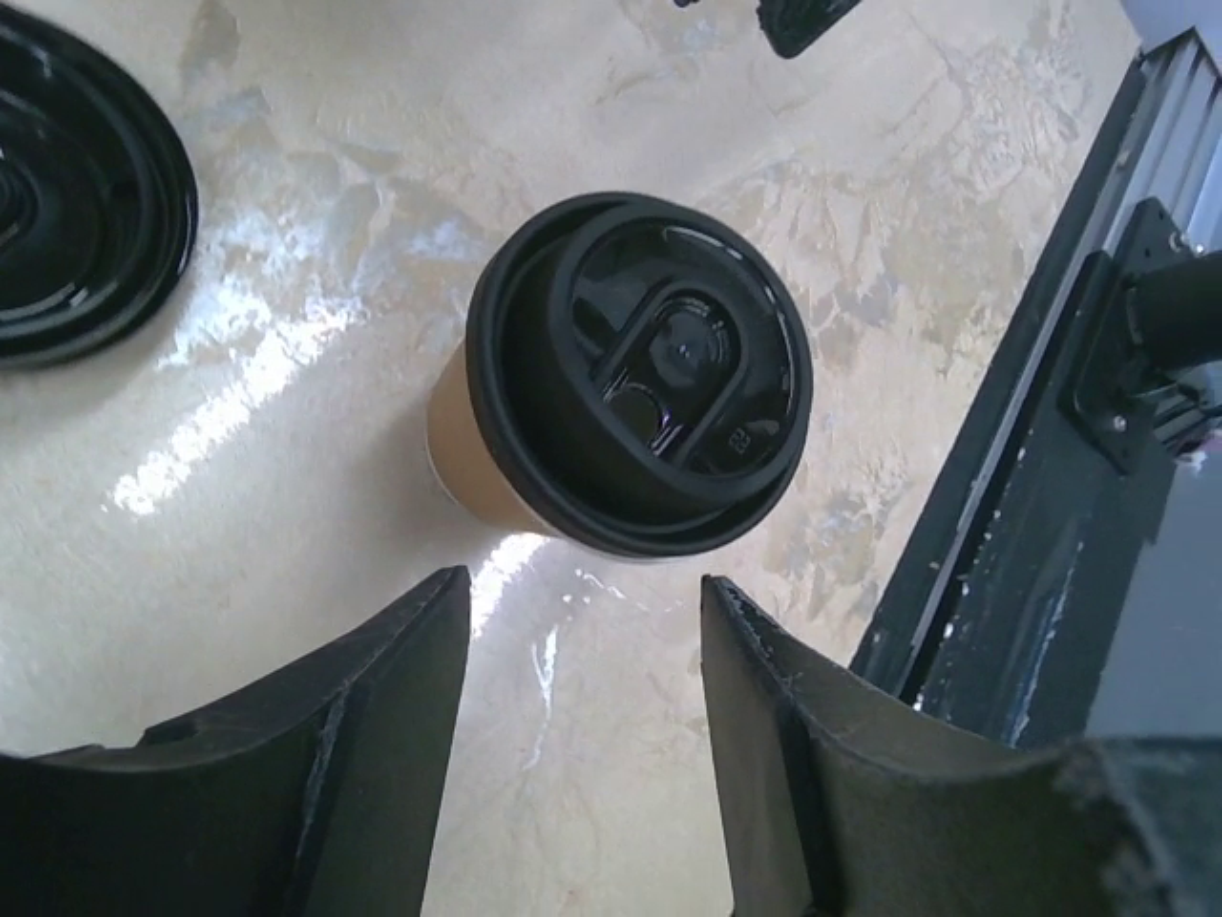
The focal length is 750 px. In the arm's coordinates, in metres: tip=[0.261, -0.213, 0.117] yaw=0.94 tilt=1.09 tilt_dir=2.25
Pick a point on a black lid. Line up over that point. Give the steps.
Black lid: at (100, 209)
Spot straight below the gripper: (448, 593)
Error right in the picture ≈ -0.101 m
Error up in the picture ≈ 0.093 m
Picture right, in the arm's axes = (cos(yaw), sin(yaw)) = (cos(0.94), sin(0.94)) = (0.590, 0.808)
Picture up, in the arm's axes = (-sin(yaw), cos(yaw)) = (-0.808, 0.590)
Move = error right × picture right + error up × picture up = -0.101 × (0.590, 0.808) + 0.093 × (-0.808, 0.590) = (-0.135, -0.027) m
Target = tip + move = (0.261, -0.213) + (-0.135, -0.027) = (0.126, -0.240) m
Distance to move = √((-0.135)² + (-0.027)²) = 0.138 m
Lined up before moving (within 0.02 m)? 0.138 ≥ 0.02, so no
